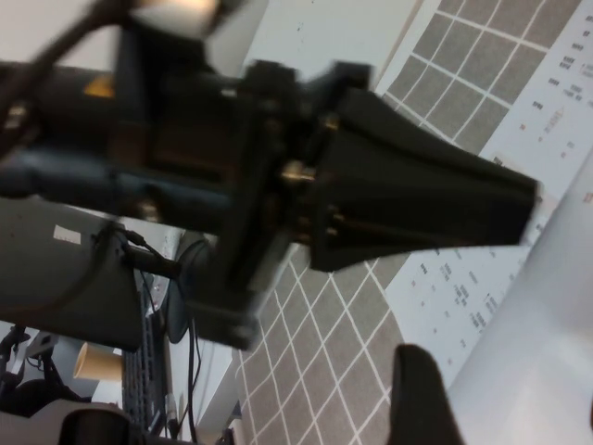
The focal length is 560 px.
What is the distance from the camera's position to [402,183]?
181 mm

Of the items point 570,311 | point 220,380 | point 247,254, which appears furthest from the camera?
point 220,380

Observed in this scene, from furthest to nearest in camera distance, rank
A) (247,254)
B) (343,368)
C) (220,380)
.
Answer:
(220,380), (343,368), (247,254)

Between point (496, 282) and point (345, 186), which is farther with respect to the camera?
point (496, 282)

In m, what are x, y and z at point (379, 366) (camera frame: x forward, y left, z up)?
(0.406, -0.061, -0.095)

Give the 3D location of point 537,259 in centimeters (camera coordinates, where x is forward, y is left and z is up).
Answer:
(29.5, -12.6, -1.3)

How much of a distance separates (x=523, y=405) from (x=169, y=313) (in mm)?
763

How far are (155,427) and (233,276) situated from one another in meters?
0.710

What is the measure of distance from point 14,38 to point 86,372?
24.63 inches

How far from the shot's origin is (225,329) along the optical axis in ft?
0.551

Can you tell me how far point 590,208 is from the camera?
275 millimetres

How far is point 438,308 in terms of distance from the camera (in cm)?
36.2

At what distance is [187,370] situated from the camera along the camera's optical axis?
0.814 meters

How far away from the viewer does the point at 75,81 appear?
0.671 ft

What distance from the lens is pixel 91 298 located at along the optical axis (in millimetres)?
805

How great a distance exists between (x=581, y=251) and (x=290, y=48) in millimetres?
681

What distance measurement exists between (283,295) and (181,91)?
0.423m

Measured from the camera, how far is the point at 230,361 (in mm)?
678

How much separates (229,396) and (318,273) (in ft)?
0.782

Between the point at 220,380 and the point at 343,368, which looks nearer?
the point at 343,368

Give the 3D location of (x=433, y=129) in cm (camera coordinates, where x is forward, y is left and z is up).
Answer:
(43.8, -10.8, 8.2)

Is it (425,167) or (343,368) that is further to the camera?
(343,368)

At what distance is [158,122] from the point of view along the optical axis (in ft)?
0.622
